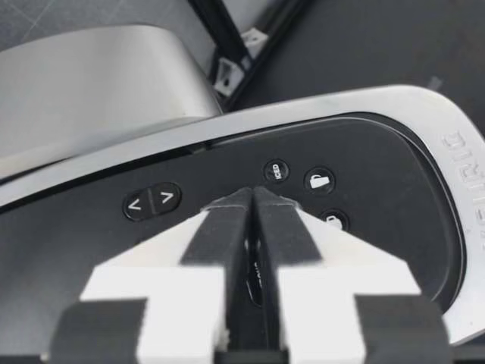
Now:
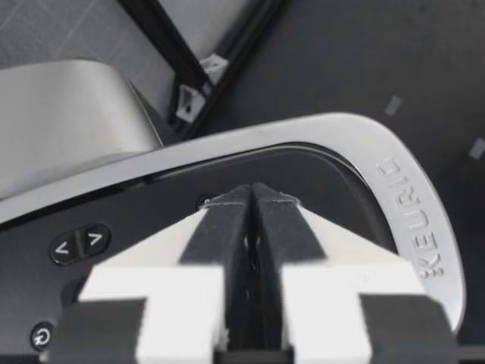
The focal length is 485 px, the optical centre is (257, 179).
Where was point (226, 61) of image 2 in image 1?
[266, 36]
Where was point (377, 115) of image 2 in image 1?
hidden
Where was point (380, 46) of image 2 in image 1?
[423, 25]
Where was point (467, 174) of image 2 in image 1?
out of view
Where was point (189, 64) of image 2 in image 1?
[231, 36]
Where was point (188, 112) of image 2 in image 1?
[226, 86]
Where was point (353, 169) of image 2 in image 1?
[419, 142]
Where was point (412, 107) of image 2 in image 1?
[453, 88]
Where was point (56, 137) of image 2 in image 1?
[122, 100]
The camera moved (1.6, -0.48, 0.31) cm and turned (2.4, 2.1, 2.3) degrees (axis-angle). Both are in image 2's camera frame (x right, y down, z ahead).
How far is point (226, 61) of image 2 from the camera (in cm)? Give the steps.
Same point in image 1: (266, 36)
Lens distortion: small
With the camera's turn undone = (266, 36) rotated by (-2.4, -2.1, -2.3) degrees = (243, 58)
Parallax in x = 243 - 226 = 17 px
Pixels from centre = 243 - 257 = -14 px
Depth = (focal length × move right - pixels from centre × move ahead) / parallax = (485 × 1.6 - (-14) × 0.31) / 17 = (776 - (-4.34)) / 17 = 780.34 / 17 = 45.9 cm
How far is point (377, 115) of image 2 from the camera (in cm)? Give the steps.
Same point in image 1: hidden, so can't triangulate
Estimated depth ≈ 44.8 cm
